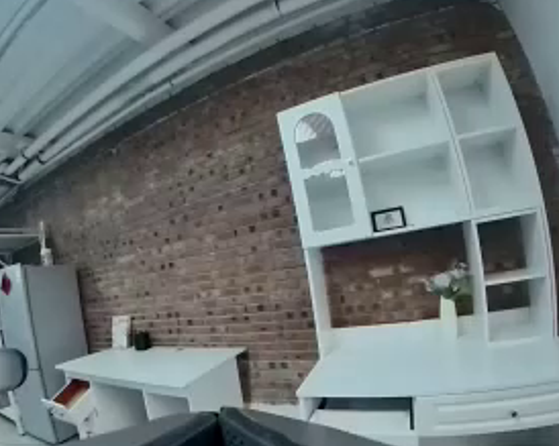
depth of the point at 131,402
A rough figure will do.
~167 centimeters
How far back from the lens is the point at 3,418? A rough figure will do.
~200 centimeters
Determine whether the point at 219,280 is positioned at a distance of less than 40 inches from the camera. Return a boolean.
False
